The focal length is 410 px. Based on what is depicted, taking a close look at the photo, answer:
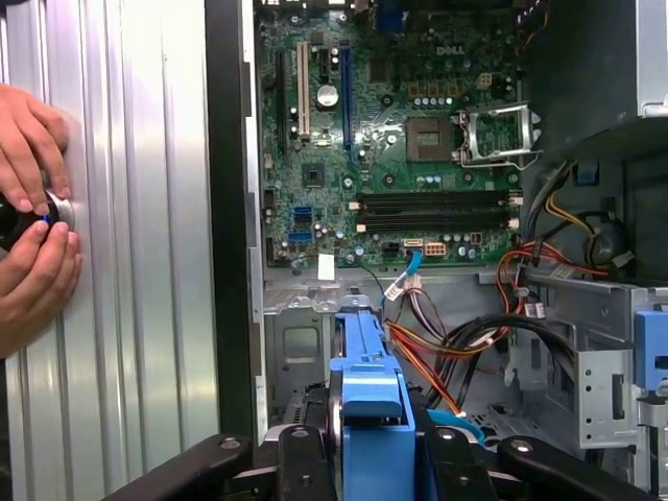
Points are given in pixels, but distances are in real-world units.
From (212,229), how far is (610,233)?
378mm

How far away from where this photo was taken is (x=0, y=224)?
35.8 centimetres

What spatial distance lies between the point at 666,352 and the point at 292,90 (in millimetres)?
347

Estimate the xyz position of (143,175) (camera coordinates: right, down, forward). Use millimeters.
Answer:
(-189, -79, 407)

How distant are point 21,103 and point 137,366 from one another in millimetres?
271

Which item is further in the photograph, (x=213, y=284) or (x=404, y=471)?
(x=213, y=284)

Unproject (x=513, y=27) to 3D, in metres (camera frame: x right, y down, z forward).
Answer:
(0.169, -0.215, 0.384)

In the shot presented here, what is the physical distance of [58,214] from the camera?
39.1 centimetres

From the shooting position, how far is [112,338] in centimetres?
40.9

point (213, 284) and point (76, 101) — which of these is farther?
point (76, 101)

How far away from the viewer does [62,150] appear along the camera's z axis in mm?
405

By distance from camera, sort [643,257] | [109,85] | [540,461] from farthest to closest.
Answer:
[109,85]
[643,257]
[540,461]

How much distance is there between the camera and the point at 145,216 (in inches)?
16.06

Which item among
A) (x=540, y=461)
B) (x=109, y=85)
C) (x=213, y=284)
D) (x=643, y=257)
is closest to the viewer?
(x=540, y=461)

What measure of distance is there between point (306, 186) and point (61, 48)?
0.282 m

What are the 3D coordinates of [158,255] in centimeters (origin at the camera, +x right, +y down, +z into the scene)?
(-17.5, -0.1, 40.9)

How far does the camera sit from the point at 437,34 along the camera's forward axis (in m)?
0.386

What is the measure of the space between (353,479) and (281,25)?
0.393 meters

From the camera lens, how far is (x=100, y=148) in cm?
40.7

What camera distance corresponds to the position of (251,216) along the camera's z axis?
0.240 m

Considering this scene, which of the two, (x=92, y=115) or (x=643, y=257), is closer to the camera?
(x=643, y=257)

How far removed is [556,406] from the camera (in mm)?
342

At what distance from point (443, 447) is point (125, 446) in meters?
0.413
